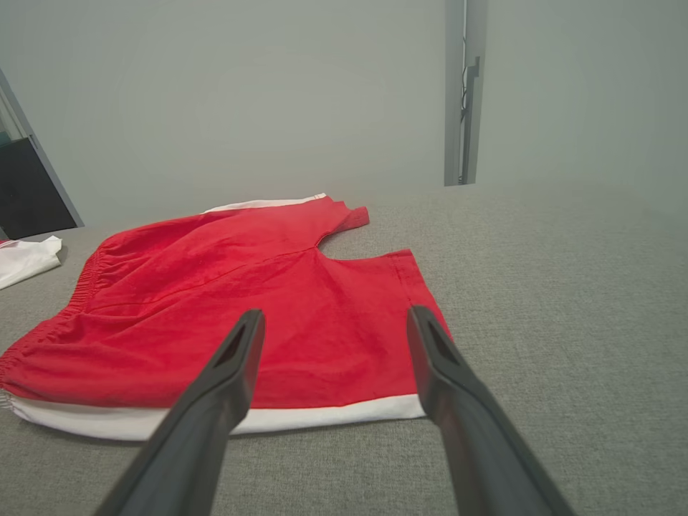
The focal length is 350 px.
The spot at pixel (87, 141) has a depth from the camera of 31.7 in.
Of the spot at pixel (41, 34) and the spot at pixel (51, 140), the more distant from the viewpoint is the spot at pixel (51, 140).
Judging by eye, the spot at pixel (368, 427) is 7.6 in from the camera.
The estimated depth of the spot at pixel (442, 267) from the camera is 12.0 in.
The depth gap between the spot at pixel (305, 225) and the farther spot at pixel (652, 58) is 10.4 in.
